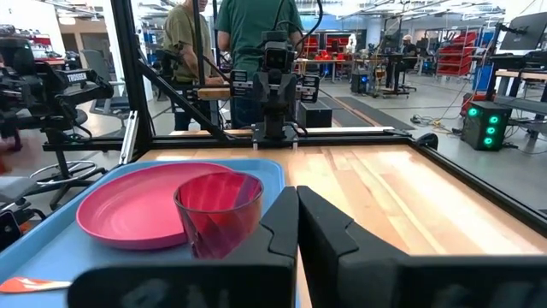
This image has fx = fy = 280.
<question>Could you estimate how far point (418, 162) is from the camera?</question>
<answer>About 26.0 inches.</answer>
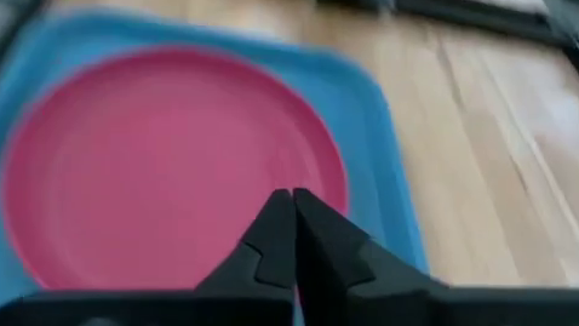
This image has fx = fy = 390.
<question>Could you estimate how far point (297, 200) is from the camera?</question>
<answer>About 4.1 inches.</answer>
